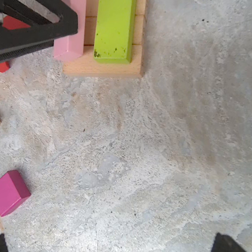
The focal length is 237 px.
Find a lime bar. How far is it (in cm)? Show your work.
Position in the image: (115, 23)
Edges: (96, 21), (134, 24)
Apparent size = √((134 − 96)² + (24 − 21)²) = 38 px
Actual size ≈ 3.3 cm
Depth = focal length × actual size ÷ apparent size = 237 × 3.3 ÷ 38 = 20.6 cm
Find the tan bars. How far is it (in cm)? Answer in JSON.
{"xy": [103, 66], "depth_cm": 21.4}
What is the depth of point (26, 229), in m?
0.238
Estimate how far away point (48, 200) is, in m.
0.234
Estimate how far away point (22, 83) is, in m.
0.256
